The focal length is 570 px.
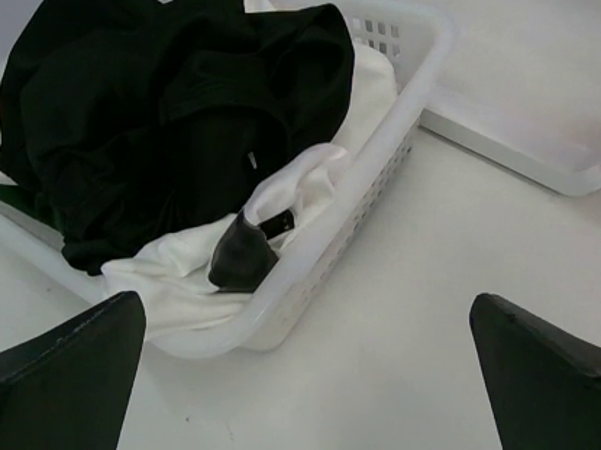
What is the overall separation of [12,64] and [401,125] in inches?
9.14

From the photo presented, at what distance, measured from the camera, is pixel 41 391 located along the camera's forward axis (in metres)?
0.094

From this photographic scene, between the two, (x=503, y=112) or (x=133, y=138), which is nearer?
(x=133, y=138)

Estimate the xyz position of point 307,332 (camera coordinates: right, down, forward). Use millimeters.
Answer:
(5, 71, 371)

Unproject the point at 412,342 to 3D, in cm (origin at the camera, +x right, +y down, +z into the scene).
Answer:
(6.9, 7.3, 34.6)

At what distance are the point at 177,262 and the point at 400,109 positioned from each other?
147mm

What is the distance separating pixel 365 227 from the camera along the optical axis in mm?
404

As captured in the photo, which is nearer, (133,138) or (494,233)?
(133,138)

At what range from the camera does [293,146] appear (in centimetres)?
29.7

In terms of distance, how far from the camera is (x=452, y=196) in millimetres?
397

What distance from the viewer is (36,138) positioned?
324mm

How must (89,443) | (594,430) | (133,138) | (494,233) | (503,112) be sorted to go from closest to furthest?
(594,430) < (89,443) < (133,138) < (494,233) < (503,112)

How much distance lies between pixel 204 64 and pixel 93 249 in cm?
11.6

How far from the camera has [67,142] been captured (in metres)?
0.311

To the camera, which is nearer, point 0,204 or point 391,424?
point 391,424

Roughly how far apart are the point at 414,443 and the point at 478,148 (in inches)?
8.27

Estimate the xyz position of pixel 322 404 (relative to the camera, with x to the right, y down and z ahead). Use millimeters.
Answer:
(13, 109, 340)

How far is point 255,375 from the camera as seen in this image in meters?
0.365

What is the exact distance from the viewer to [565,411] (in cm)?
9.5

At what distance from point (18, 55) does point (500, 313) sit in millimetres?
322

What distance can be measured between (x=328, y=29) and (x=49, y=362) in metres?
0.280

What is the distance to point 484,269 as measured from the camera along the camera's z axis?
0.358 metres

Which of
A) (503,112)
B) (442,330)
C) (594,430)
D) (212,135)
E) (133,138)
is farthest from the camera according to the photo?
(503,112)
